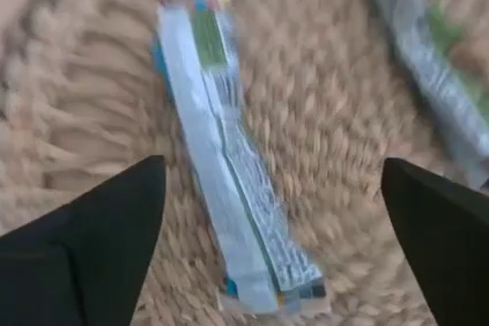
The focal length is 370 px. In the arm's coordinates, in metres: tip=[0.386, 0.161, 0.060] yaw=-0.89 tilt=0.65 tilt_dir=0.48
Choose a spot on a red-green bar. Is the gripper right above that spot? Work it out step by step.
Red-green bar: at (435, 69)
Where the gripper would land: (255, 191)
Gap right in the picture ~ 0.083 m
Gap up in the picture ~ 0.055 m
Picture right, in the arm's axes = (cos(yaw), sin(yaw)) = (cos(-0.89), sin(-0.89)) = (0.629, -0.777)
Picture up, in the arm's axes = (-sin(yaw), cos(yaw)) = (0.777, 0.629)
Move = gap right * picture right + gap up * picture up = 0.083 * (0.629, -0.777) + 0.055 * (0.777, 0.629) = (0.095, -0.030) m
Goal = tip + move = (0.386, 0.161) + (0.095, -0.030) = (0.481, 0.131) m
Length of the move = sqrt(0.095**2 + (-0.030)**2) = 0.100 m
Lined up (within 0.02 m)? 0.100 >= 0.02, so no
